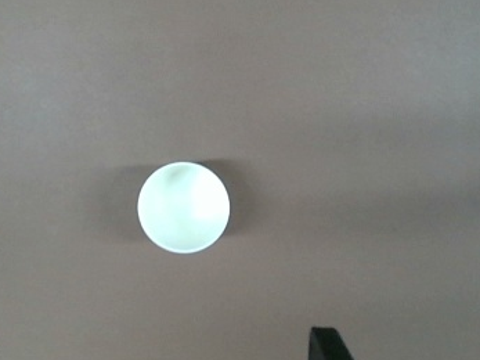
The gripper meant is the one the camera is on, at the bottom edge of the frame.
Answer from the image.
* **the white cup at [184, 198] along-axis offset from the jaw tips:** 32 cm
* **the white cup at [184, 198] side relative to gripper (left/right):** Right
